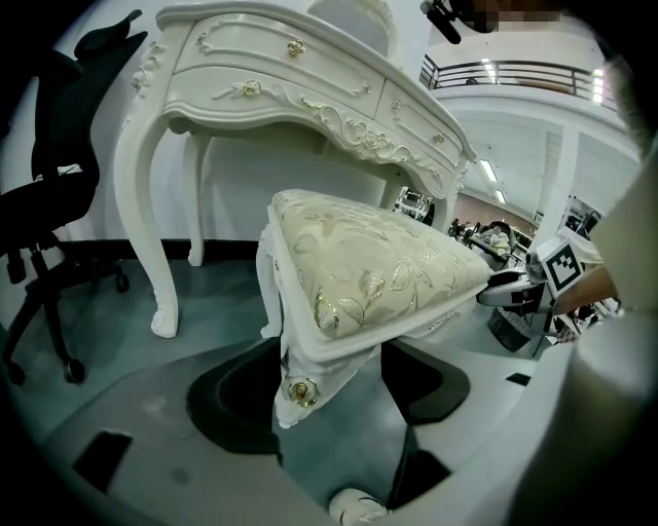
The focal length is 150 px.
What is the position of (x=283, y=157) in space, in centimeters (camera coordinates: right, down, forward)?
(-20.5, -44.3, 56.2)

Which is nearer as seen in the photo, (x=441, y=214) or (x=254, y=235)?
(x=441, y=214)

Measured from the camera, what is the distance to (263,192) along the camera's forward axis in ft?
2.012

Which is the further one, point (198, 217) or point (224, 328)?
point (198, 217)

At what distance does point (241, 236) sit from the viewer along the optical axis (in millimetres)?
673

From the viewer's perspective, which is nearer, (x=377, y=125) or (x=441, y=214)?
(x=377, y=125)

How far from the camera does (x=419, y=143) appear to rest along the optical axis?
31.9cm

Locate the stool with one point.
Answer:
(369, 268)

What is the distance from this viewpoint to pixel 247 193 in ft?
1.923

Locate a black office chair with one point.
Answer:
(51, 185)

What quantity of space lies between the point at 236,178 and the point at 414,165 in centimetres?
64.5

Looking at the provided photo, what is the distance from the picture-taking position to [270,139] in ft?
1.458

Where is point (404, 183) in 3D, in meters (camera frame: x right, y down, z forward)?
(0.362, -0.403, 0.691)

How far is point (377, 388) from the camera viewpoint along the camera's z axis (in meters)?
0.358

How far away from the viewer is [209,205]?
0.542 m

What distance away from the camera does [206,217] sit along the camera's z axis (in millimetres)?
557

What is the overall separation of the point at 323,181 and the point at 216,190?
0.475 metres

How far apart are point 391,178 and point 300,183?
45.0 cm

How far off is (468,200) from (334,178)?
650.8cm
